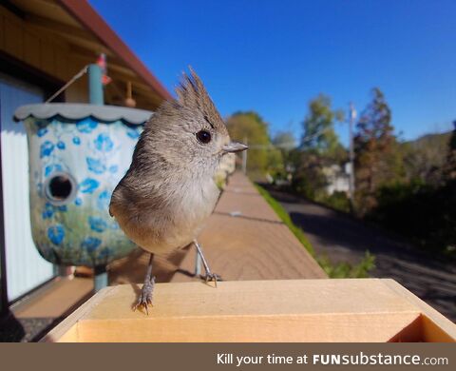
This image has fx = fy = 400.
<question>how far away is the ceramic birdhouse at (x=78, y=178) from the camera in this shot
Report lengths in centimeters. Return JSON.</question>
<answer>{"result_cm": 57.3}</answer>
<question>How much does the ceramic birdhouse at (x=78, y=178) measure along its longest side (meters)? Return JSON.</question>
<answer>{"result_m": 0.230}</answer>
